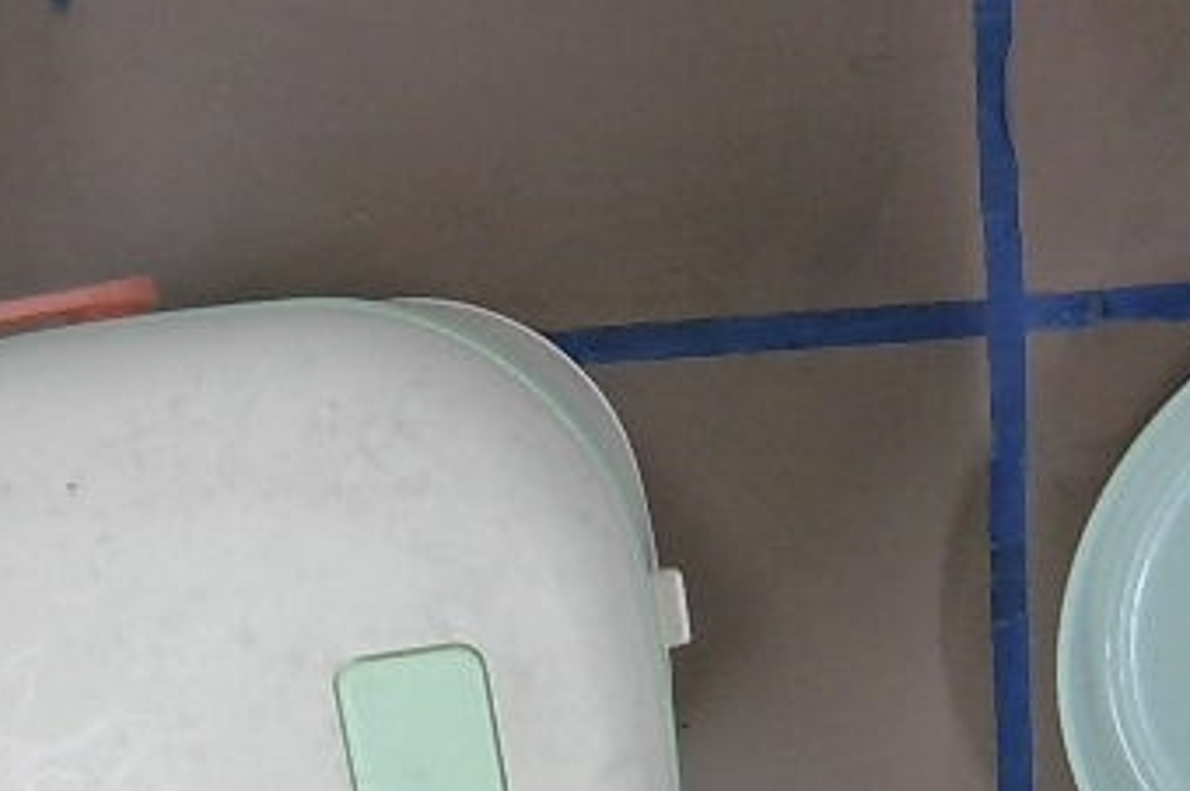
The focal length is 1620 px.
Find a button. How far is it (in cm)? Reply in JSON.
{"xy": [428, 771], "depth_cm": 27.8}
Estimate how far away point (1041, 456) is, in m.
0.447
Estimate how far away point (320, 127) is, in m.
0.438
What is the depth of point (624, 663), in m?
0.285
